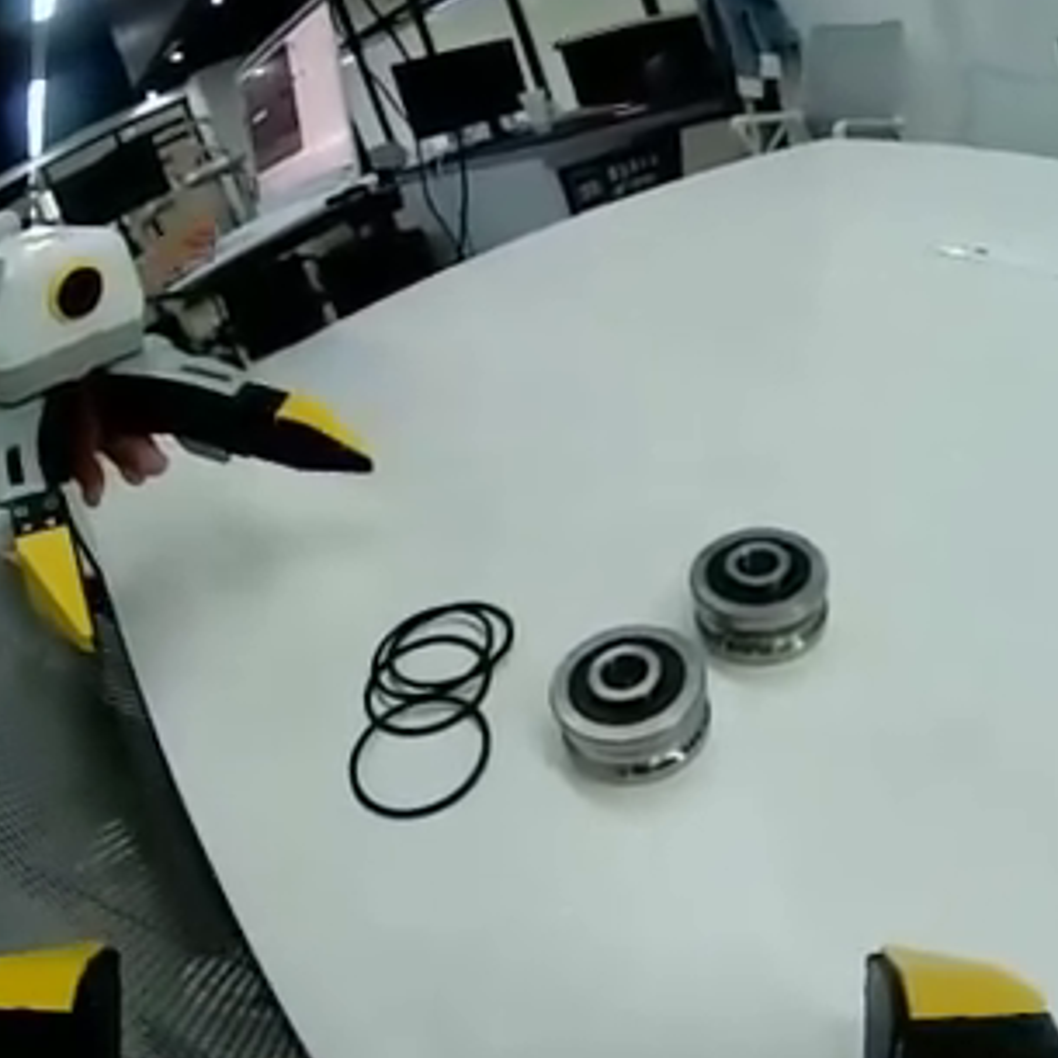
the wheel located at x=629, y=698 est. width (metres): 0.040
distance from camera to the wheel located at x=629, y=698 (metres): 0.180
